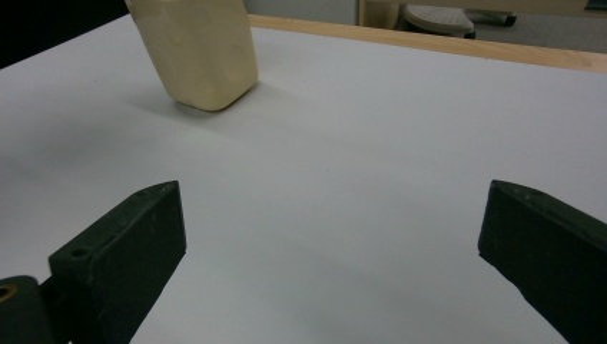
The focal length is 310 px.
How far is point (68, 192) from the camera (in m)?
0.251
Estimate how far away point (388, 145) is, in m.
0.256
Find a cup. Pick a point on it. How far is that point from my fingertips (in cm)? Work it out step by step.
Where the fingertips would meet: at (327, 190), depth ≈ 11.2 cm
Cup: at (202, 49), depth ≈ 26.3 cm
Ahead = object depth - fingertip depth = 26.3 - 11.2 = 15.1 cm
Right of the fingertips ≈ -9.4 cm
Down from the fingertips ≈ -11.0 cm
Total distance = √(ahead² + right² + down²) = √(15.1² + (-9.4)² + (-11.0)²) = 20.9 cm
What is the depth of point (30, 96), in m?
0.380
